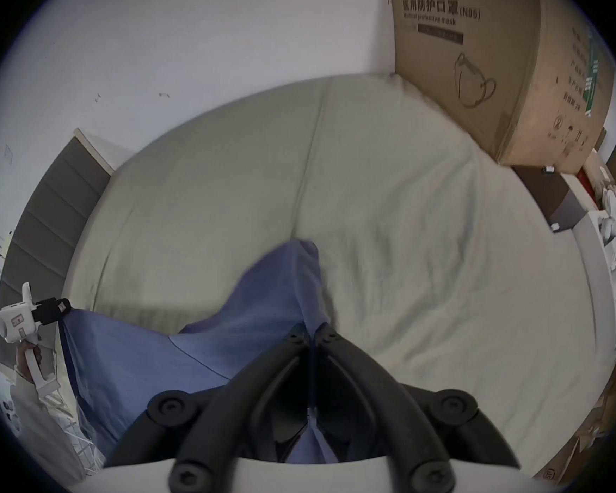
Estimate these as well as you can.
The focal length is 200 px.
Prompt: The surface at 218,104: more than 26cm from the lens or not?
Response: yes

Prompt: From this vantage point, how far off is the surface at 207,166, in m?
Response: Depth: 0.39m.

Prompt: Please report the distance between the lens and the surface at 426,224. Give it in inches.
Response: 9in.

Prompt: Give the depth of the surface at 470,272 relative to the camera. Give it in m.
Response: It's about 0.19m away.

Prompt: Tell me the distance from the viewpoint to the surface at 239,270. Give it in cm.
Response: Roughly 25cm from the viewpoint.

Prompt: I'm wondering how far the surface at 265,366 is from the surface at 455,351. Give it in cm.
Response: approx 21cm

